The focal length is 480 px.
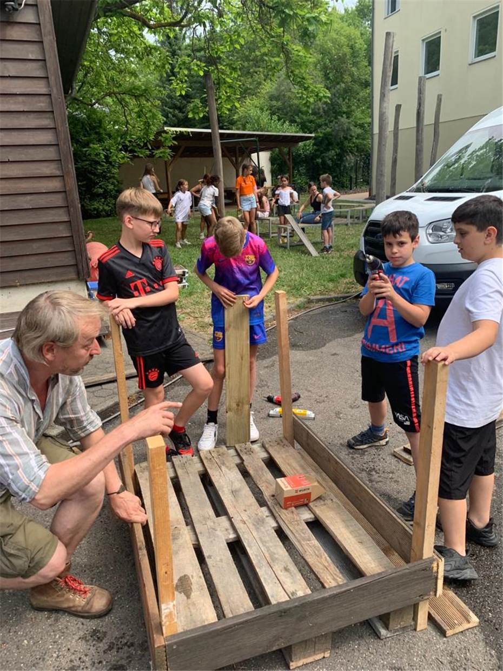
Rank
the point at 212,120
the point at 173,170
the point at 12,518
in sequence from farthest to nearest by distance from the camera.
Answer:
the point at 173,170 > the point at 212,120 > the point at 12,518

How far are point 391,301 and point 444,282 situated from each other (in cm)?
289

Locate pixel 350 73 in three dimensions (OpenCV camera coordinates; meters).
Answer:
(7.14, -18.80, 34.66)

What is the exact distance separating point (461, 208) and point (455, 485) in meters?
1.24

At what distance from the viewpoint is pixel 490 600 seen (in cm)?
215

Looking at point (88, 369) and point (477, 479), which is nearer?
point (477, 479)

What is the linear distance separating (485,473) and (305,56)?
10928 mm

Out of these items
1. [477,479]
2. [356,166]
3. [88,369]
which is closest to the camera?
[477,479]

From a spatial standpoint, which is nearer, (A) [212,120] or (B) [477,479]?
(B) [477,479]

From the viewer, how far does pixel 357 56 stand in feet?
117

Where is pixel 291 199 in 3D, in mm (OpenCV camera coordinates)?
(1153, -3894, 13797)

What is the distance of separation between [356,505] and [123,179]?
2412cm

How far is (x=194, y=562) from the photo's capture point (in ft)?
7.18

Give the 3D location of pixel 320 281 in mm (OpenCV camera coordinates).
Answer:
(1173, -915, 8195)

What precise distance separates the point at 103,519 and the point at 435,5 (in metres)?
19.7

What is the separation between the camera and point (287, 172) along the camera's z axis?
3341 cm

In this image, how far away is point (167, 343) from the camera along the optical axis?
306 cm

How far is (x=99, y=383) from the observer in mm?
4516

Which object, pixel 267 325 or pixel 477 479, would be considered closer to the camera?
pixel 477 479

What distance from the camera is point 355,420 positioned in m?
3.89

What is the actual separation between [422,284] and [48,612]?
2482 mm

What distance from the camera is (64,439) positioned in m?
3.77

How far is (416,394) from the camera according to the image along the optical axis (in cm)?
279
